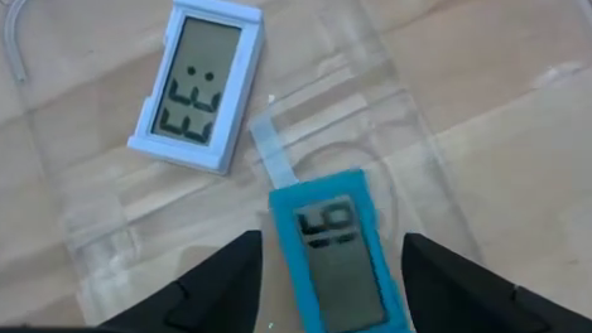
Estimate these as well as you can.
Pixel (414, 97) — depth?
Pixel (414, 97) sits about 161 mm away.

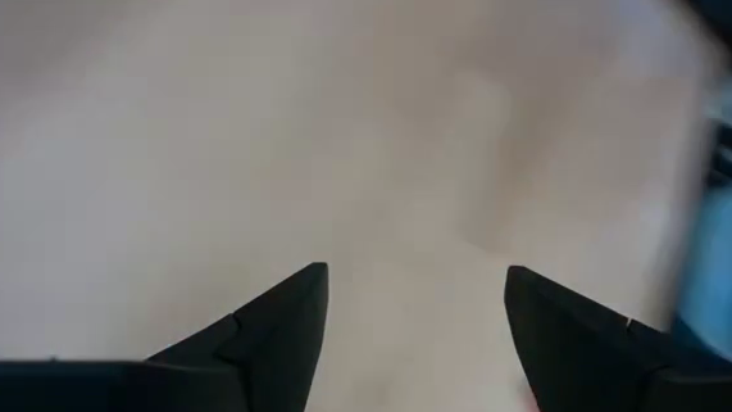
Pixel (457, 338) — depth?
Pixel (457, 338) sits about 285 mm away.

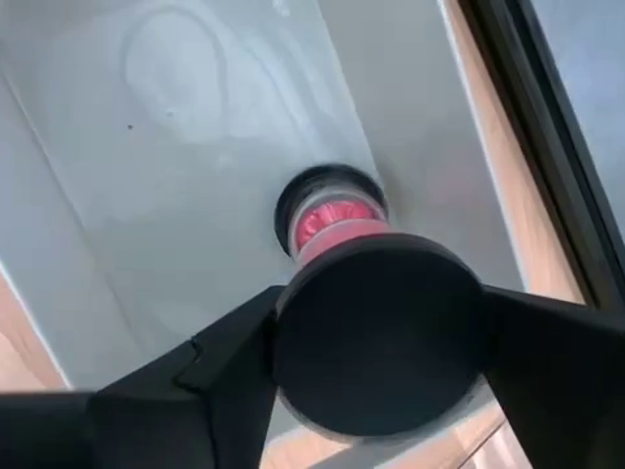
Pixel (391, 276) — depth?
Pixel (391, 276) sits about 82 mm away.

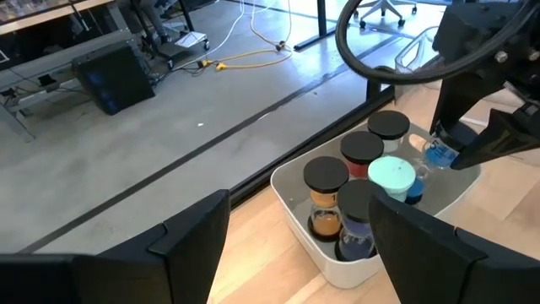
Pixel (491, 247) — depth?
Pixel (491, 247) sits about 62 mm away.

